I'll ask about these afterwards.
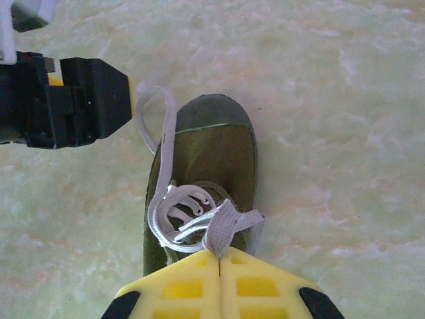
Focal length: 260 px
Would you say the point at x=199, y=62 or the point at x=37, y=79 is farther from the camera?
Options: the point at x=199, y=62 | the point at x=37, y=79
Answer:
the point at x=199, y=62
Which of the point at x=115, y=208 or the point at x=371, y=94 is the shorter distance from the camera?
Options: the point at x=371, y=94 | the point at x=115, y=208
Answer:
the point at x=371, y=94
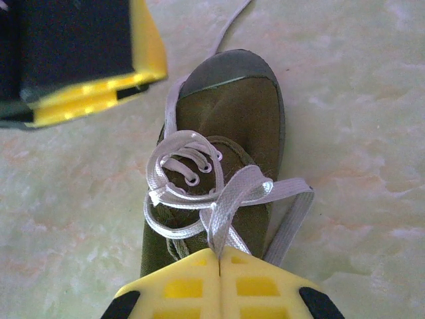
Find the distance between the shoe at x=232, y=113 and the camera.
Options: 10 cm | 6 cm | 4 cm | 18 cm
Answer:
18 cm
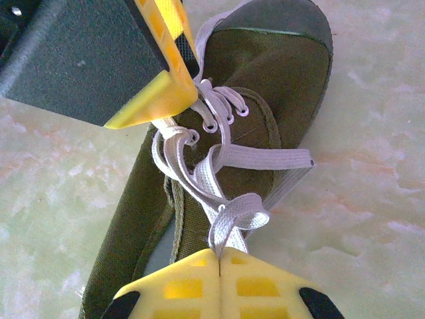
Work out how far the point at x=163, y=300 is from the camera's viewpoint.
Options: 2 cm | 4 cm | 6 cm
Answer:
6 cm
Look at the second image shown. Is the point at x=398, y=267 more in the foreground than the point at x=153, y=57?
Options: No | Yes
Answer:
No
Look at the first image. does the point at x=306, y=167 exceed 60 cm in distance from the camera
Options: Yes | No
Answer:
No
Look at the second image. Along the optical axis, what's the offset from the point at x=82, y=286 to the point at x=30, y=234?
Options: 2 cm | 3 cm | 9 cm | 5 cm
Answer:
5 cm
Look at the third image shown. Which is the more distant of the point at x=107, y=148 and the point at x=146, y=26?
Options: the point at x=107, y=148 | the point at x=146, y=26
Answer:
the point at x=107, y=148
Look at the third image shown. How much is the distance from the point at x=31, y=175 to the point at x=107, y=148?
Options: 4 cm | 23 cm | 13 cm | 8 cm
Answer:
8 cm
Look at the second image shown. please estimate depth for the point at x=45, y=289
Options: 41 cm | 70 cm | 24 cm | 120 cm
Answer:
24 cm
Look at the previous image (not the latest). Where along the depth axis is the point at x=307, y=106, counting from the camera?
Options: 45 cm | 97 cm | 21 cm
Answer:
21 cm
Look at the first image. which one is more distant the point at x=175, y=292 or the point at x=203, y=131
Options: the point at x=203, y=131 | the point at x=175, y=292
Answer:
the point at x=203, y=131
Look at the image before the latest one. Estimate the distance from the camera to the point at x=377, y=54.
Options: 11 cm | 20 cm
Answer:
20 cm
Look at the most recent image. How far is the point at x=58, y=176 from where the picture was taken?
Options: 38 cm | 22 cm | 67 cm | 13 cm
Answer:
22 cm
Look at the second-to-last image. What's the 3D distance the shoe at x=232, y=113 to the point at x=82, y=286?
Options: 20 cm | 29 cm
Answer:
20 cm
